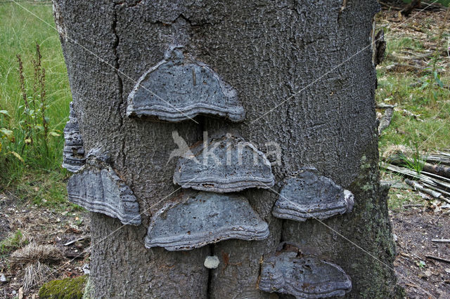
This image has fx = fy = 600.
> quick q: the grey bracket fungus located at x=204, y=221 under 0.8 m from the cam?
nope
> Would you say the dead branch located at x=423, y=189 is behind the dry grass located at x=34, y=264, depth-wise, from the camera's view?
yep
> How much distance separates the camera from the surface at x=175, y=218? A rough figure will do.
That's 1.1 m.
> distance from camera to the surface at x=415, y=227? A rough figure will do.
About 1.9 m from the camera.
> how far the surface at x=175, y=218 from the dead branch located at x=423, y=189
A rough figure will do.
My estimate is 1.3 m.
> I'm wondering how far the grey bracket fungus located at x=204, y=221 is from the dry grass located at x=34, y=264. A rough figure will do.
It's about 0.7 m.
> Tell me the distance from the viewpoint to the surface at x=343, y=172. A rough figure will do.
I'd say 1.2 m.
